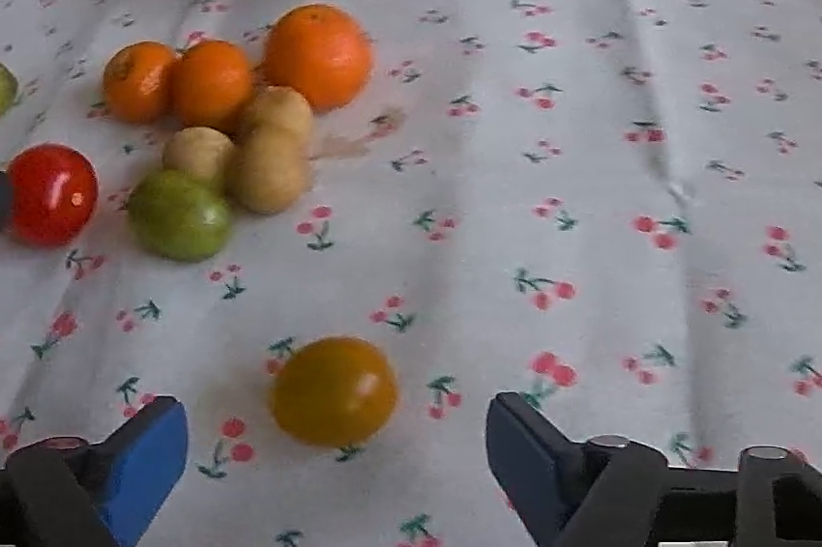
If the robot picked up the red tomato at <50, 180>, it would carry it to the green fruit at <180, 218> by moving it to the right in the frame.
In this photo, the way the green fruit at <180, 218> must go, left or right, to reach the yellow-orange tomato at <336, 393> is right.
Sliding the red tomato at <50, 180> over to the yellow-orange tomato at <336, 393> would move it in the image in this vertical direction: down.
The way the yellow-orange tomato at <336, 393> must go, vertically in the frame, to land at the green fruit at <180, 218> is up.
